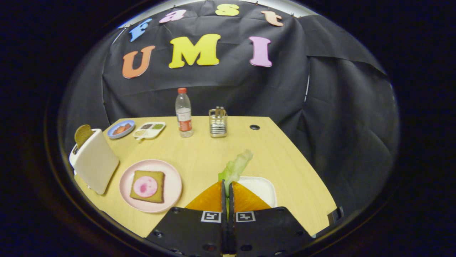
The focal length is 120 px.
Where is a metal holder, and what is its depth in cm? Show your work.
Location: (218, 122)
Endpoints: (209, 122), (227, 121)
Size in pixels = √((227 − 209)² + (122 − 121)²) = 18 px
Actual size ≈ 7.9 cm
Distance from the camera = focal length × actual size ÷ size in pixels = 120 × 7.9 ÷ 18 = 52.7 cm
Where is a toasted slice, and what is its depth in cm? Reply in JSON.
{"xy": [148, 186], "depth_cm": 19.9}
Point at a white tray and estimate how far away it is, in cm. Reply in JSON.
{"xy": [264, 188], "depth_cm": 25.5}
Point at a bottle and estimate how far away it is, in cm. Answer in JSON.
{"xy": [184, 113], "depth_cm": 42.6}
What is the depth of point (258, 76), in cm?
72.2
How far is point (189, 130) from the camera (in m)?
0.483
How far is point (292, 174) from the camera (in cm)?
31.3
